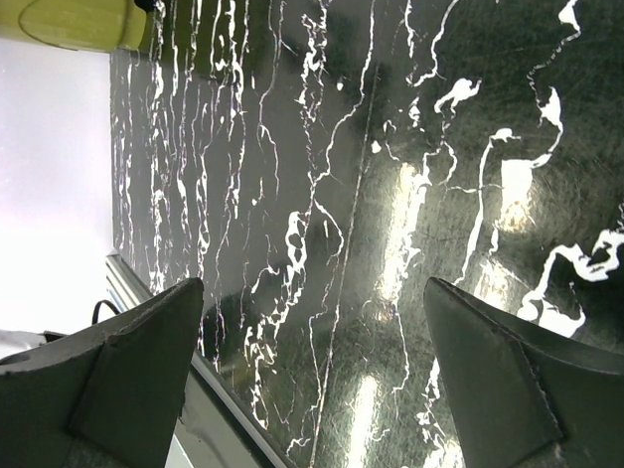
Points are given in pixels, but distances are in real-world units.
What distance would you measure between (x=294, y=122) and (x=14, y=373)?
236 millimetres

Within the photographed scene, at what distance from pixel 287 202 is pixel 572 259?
187mm

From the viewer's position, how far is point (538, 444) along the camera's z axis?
7.4 centimetres

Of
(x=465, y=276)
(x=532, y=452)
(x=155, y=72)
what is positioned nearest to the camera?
(x=532, y=452)

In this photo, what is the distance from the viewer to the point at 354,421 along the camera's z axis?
25.1 cm

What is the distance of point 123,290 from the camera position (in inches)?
26.49

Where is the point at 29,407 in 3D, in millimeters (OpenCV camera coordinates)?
(-44, 27, 61)

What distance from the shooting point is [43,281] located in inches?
28.08

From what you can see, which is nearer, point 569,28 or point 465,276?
point 569,28

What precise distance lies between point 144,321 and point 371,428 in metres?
0.19

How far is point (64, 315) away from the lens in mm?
754

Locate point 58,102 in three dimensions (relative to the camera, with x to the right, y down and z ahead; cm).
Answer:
(-41.8, -21.6, 64.1)

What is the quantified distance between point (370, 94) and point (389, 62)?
2.0 cm

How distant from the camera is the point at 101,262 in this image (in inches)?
29.99

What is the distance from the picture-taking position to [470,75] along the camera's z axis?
0.565 feet

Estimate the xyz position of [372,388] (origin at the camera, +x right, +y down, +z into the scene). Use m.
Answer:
(0.037, 0.094, 0.236)

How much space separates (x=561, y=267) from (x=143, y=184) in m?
0.53

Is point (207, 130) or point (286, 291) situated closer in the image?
point (286, 291)

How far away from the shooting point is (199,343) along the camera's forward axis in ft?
1.45

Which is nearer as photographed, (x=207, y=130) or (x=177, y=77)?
(x=207, y=130)

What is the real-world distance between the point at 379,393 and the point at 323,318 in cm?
6.1

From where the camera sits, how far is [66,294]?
743 millimetres

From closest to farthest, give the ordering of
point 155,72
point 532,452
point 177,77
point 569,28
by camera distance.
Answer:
point 532,452 → point 569,28 → point 177,77 → point 155,72
